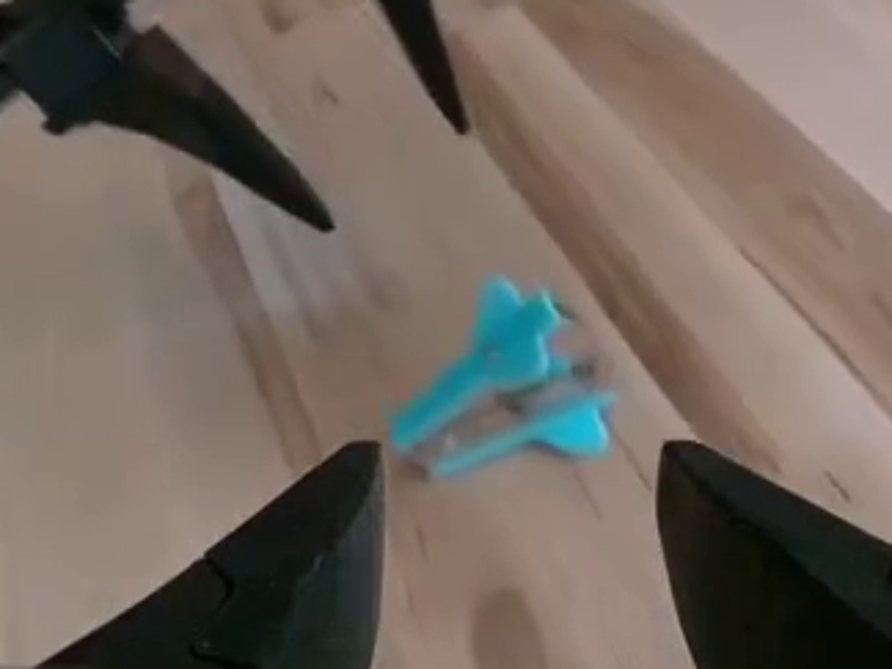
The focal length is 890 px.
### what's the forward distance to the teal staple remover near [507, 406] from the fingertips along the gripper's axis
around 11.6 cm

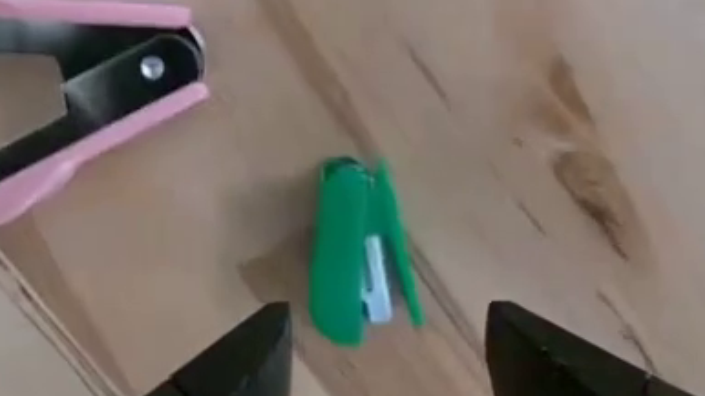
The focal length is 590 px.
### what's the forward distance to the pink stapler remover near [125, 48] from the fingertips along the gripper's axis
around 2.1 cm

